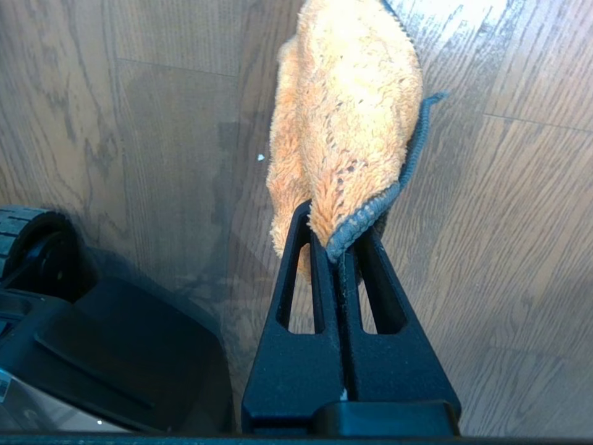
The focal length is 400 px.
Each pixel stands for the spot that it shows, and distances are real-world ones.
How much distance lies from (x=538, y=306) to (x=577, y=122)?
0.799 ft

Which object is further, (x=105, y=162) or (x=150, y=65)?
(x=105, y=162)

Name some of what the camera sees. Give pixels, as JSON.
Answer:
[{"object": "cloth", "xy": [348, 118]}]

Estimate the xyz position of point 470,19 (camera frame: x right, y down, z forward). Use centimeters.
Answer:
(16.3, -19.0, 36.8)

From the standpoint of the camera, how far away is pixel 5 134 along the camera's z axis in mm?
454

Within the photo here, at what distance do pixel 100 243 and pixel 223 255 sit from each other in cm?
16.4

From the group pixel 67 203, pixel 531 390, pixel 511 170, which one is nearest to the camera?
pixel 511 170

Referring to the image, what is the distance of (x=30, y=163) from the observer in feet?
1.545

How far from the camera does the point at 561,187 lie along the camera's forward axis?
1.453ft

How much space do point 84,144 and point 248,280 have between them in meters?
0.256

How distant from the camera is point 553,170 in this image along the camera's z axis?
0.434 m

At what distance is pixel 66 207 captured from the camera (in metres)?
0.496

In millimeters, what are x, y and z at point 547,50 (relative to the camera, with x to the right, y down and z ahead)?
(241, -165, 377)

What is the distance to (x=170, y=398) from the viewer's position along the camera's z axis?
407mm

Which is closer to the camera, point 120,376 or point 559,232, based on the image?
point 120,376

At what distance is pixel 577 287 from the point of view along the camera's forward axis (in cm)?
50.3

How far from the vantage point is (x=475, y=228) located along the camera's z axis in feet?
1.553

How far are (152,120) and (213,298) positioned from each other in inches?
9.80
